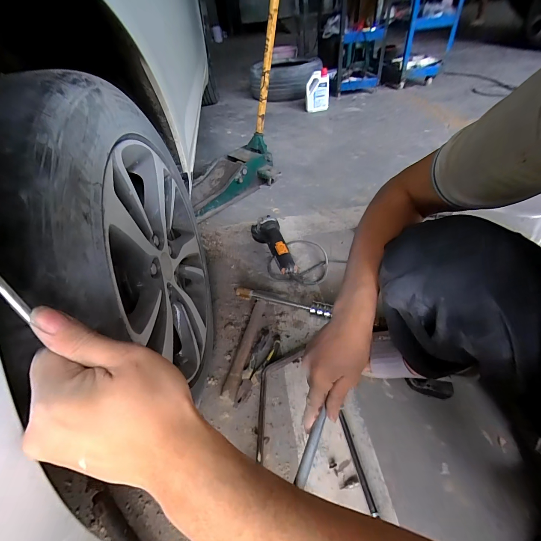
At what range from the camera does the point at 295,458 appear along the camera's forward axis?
0.528 metres

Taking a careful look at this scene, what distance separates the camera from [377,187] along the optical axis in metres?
1.205

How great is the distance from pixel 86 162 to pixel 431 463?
70.6cm

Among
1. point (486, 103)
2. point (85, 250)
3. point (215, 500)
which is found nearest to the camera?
point (215, 500)

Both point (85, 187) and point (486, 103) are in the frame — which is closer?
point (85, 187)

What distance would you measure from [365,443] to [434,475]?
12.0 centimetres

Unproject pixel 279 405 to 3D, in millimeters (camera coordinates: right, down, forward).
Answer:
(21, 303, 614)

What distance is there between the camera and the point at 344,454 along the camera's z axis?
0.529 m

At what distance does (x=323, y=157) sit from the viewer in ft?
5.372

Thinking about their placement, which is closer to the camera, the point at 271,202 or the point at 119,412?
the point at 119,412

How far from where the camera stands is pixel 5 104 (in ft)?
0.787

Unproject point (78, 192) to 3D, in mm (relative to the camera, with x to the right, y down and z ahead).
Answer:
(-185, -75, 263)

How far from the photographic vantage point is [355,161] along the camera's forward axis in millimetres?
1501

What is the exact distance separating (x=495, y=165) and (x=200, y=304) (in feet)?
2.049

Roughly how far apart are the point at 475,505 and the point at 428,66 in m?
2.329

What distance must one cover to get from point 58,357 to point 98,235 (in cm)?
16.2

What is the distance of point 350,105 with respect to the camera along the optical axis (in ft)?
7.988

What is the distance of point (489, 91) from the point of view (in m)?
1.618

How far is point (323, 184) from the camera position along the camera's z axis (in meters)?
1.361

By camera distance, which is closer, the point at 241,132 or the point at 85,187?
the point at 85,187

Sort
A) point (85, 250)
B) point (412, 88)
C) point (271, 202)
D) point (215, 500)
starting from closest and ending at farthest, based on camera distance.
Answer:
point (215, 500), point (85, 250), point (271, 202), point (412, 88)

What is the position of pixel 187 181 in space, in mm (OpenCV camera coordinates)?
(-248, -264, 812)

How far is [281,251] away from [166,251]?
1.437ft
